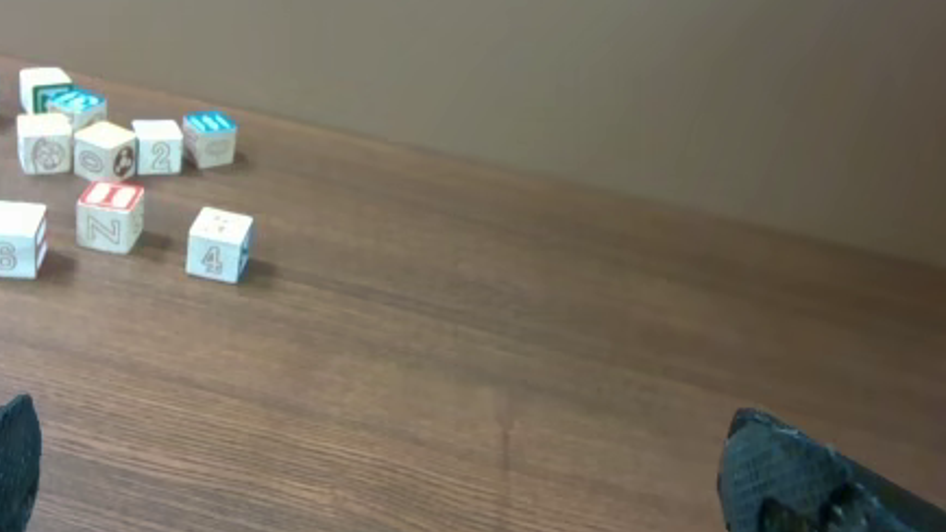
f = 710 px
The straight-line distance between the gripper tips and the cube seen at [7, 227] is 33.1 cm.
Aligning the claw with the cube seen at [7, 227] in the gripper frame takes 19.5 cm to the left and 10.1 cm down.
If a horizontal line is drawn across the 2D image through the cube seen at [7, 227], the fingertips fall below it.
